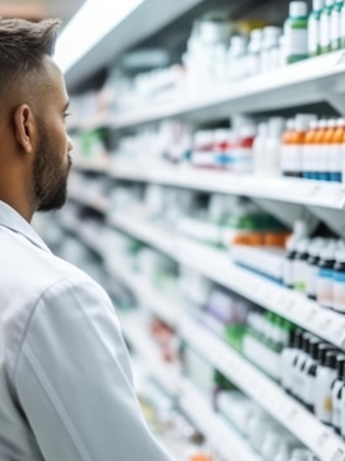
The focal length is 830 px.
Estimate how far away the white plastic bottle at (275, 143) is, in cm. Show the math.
Edge pixels: (276, 117), (272, 175)
True size ~ 22.3 cm
Apparent size = sqrt((276 - 272)**2 + (175 - 117)**2) = 58 px
Depth = focal length * true size / apparent size = 830 * 22.3 / 58 = 319.1 cm
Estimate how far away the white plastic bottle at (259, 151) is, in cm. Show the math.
Edge pixels: (261, 122), (256, 174)
True size ~ 20.6 cm
Apparent size = sqrt((261 - 256)**2 + (174 - 122)**2) = 52 px
Depth = focal length * true size / apparent size = 830 * 20.6 / 52 = 328.8 cm
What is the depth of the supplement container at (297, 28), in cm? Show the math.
Edge pixels: (295, 0), (295, 62)
True size ~ 20.9 cm
Apparent size = 62 - 0 = 62 px
Depth = focal length * true size / apparent size = 830 * 20.9 / 62 = 279.8 cm
